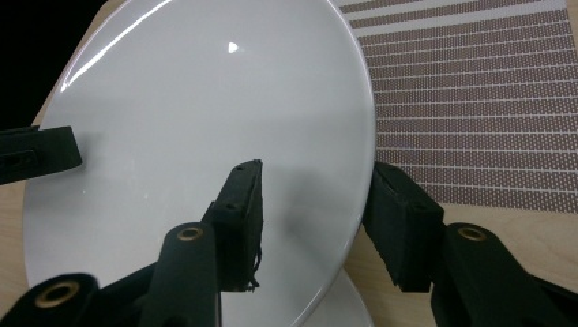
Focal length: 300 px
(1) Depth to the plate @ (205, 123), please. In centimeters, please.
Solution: around 16.1 cm
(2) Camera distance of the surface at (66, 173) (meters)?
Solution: around 0.172 m
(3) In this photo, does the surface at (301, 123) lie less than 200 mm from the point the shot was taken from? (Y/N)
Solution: Y
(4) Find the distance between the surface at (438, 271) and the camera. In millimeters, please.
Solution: around 69 mm
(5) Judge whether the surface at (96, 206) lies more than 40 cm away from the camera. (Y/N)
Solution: N
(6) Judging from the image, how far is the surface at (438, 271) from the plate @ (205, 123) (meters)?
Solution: around 0.131 m
